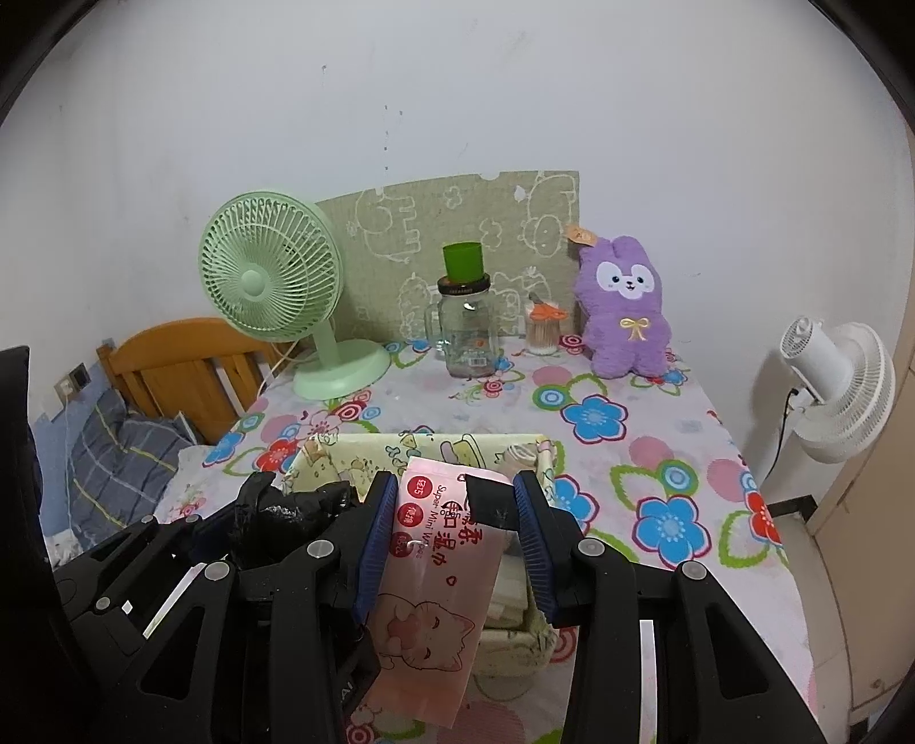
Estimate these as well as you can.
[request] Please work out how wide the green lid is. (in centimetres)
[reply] That'd be about 4.8 centimetres.
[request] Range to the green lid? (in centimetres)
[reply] Around 42.7 centimetres.
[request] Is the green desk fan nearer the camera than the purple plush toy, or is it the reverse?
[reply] The closer one is the green desk fan.
